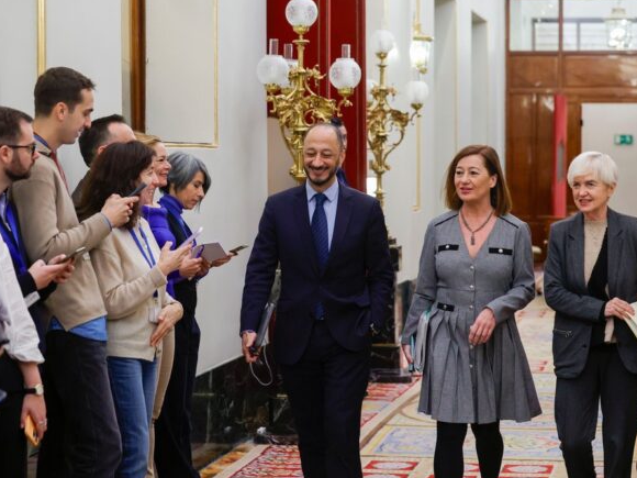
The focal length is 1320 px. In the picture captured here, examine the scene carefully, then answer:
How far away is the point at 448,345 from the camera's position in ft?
17.9

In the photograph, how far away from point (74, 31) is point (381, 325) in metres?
1.80

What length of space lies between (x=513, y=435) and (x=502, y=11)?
44.2 ft

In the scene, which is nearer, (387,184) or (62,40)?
(62,40)

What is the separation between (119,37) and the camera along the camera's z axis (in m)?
6.05

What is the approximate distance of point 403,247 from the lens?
41.9 feet

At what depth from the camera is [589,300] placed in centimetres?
539

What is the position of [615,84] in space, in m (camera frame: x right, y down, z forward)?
(4.69, -2.45, 20.80)

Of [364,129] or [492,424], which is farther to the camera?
[364,129]

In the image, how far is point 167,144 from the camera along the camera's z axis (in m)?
7.11

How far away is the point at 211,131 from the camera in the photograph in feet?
24.8

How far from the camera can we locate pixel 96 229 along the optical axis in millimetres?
4741

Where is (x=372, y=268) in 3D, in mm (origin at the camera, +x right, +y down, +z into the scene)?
(229, 125, 5557)

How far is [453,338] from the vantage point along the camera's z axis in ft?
17.9

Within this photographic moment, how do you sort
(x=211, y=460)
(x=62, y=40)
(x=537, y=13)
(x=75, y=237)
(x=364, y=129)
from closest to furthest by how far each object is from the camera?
(x=75, y=237), (x=62, y=40), (x=211, y=460), (x=364, y=129), (x=537, y=13)

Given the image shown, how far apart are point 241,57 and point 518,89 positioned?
13.5 metres

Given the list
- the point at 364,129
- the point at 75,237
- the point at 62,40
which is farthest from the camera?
the point at 364,129

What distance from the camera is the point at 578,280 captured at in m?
5.49

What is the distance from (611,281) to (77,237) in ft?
7.32

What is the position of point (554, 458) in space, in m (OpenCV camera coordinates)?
(1.35, 1.25, 7.53)

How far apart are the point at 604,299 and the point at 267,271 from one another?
1415mm

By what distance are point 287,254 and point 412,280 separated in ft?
25.0

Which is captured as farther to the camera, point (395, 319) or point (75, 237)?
point (395, 319)
